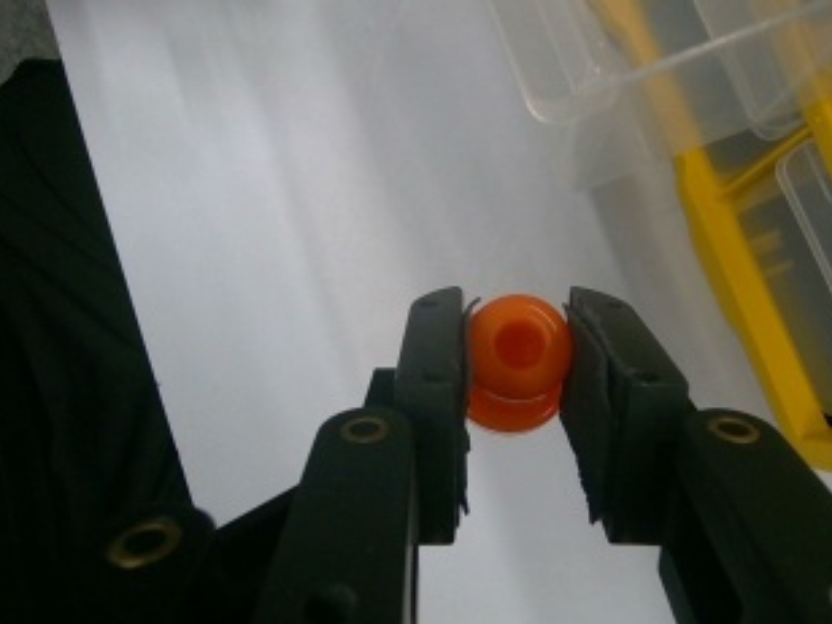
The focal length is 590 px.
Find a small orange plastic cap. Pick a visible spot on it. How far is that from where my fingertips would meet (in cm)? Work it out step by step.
Where the fingertips would meet: pixel (515, 358), depth ≈ 11.2 cm
Small orange plastic cap: pixel (520, 330), depth ≈ 10.1 cm
Ahead = object depth - fingertip depth = 10.1 - 11.2 = -1.1 cm
Right of the fingertips ≈ 0.0 cm
Down from the fingertips ≈ -0.5 cm
Distance = √(ahead² + right² + down²) = √((-1.1)² + 0.0² + (-0.5)²) = 1.2 cm
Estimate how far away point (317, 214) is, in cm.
31.4
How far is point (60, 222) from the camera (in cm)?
37.7
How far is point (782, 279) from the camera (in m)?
0.27
